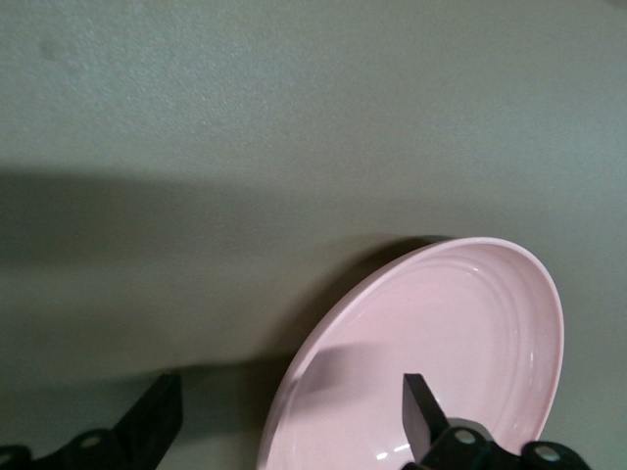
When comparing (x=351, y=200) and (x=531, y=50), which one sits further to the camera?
(x=531, y=50)

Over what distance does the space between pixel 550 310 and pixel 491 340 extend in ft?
0.12

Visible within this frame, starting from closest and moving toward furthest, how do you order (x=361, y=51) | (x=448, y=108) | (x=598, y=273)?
(x=361, y=51)
(x=448, y=108)
(x=598, y=273)

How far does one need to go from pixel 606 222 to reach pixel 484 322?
0.14 metres

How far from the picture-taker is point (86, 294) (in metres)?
0.13

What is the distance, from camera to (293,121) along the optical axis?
148 mm

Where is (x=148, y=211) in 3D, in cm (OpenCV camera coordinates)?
(-5.8, -1.0, 13.1)

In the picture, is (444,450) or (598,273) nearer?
(444,450)

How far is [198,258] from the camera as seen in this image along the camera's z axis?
0.14 meters

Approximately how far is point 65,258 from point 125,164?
3.7 centimetres

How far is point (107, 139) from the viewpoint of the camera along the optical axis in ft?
0.40

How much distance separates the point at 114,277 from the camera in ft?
0.43

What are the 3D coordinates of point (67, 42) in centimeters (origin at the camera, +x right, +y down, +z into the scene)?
(-7.4, -5.8, 11.1)

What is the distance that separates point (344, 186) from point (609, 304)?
0.27 metres

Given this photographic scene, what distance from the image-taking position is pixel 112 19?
0.12 metres

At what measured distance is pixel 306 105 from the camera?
149 mm

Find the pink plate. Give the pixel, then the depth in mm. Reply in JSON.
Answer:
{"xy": [461, 322], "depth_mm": 216}

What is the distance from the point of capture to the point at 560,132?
0.23 meters
